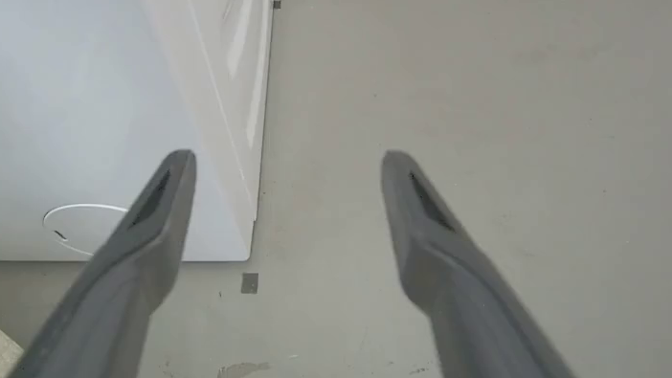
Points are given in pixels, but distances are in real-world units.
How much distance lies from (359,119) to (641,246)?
0.309 m

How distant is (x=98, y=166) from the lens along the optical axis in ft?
1.006

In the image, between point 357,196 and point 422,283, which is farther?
point 357,196

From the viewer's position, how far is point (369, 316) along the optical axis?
45.5 cm

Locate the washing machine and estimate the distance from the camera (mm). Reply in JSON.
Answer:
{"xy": [49, 36], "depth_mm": 211}

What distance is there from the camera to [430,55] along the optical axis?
2.064ft

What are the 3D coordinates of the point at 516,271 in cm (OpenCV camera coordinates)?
(16.7, 7.6, 47.6)

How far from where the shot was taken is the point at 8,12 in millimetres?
198

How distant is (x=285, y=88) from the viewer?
2.006 ft

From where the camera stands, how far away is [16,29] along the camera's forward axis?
0.206 meters

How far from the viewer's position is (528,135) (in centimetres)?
55.8

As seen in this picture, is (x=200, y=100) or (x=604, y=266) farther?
(x=604, y=266)

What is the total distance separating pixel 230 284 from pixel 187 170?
15.41 inches

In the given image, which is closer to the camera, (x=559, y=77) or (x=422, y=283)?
(x=422, y=283)

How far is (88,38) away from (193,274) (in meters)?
0.307

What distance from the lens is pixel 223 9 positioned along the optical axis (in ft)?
1.171

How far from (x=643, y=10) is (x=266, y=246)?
23.47 inches

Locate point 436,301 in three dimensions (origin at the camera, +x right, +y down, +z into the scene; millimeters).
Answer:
(17, 20, 88)
